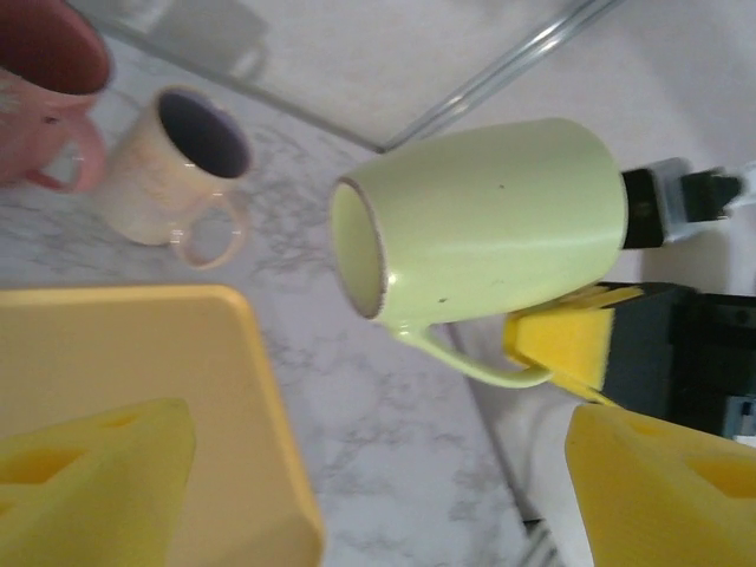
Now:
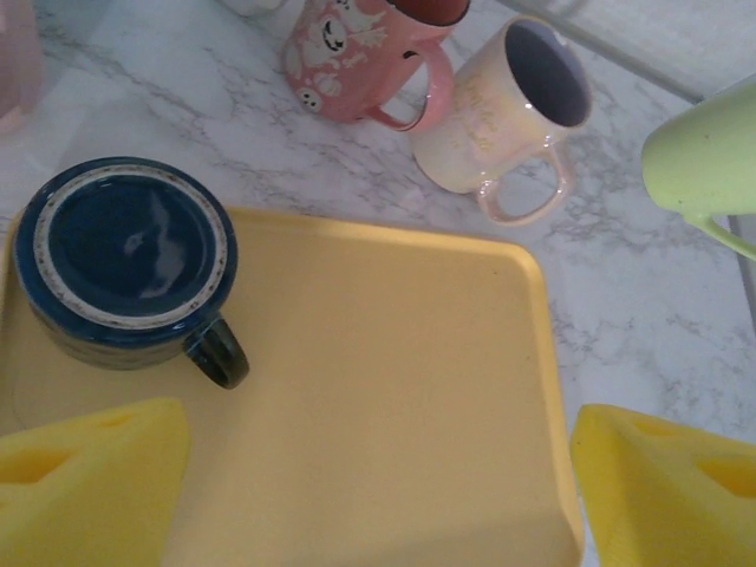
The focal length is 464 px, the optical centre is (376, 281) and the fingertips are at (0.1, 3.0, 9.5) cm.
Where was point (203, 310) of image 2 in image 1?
out of view
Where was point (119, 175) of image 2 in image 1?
out of view
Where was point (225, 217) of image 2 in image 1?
out of view
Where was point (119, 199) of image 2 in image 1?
out of view
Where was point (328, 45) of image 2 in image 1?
out of view
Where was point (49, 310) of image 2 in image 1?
out of view
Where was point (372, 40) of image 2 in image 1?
[5, 107]
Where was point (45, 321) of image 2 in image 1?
out of view
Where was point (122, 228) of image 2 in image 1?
out of view
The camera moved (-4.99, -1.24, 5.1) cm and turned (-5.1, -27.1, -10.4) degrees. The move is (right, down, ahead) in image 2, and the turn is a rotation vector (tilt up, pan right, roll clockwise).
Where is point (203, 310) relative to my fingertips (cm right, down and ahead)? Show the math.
Same point in image 1: out of view, so can't triangulate
Estimated depth ~ 19.5 cm
Right of the camera = (x - centre x) * depth / focal length = (203 - 376) * 19.5 / 464 = -7.3 cm
Down from the camera = (y - centre y) * depth / focal length = (310 - 281) * 19.5 / 464 = 1.2 cm
Offset = (right, down, depth) - fingertips = (-7.3, 1.2, 19.5) - (0.1, 3.0, 9.5) = (-7.4, -1.8, 10.0) cm
Between the fingers? no
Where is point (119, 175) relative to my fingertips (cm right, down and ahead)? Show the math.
Same point in image 1: out of view, so can't triangulate
Estimated depth ~ 18.9 cm
Right of the camera ~ -10.6 cm
Down from the camera ~ -4.4 cm
Offset = (right, down, depth) - fingertips = (-10.6, -4.4, 18.9) - (0.1, 3.0, 9.5) = (-10.7, -7.4, 9.4) cm
Between the fingers? no
